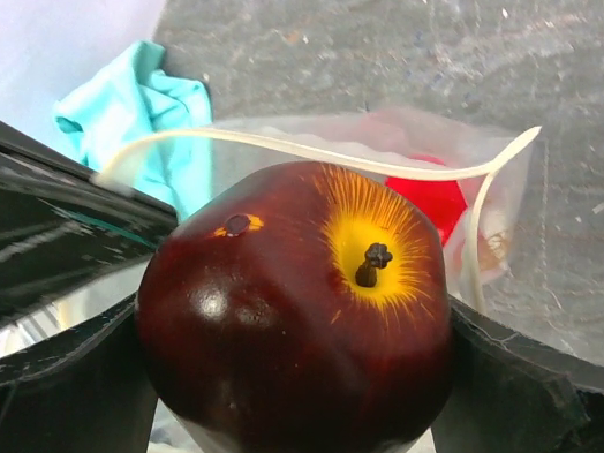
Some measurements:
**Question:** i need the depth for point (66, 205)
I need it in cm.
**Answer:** around 13.2cm

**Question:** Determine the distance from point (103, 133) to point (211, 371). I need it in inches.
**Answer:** around 21.3in

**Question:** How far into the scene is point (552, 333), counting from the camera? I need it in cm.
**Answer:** around 28.6cm

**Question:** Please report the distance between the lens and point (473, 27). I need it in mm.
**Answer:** around 357mm

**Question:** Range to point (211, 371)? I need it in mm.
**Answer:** around 88mm

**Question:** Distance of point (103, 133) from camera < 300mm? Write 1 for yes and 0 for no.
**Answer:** 0

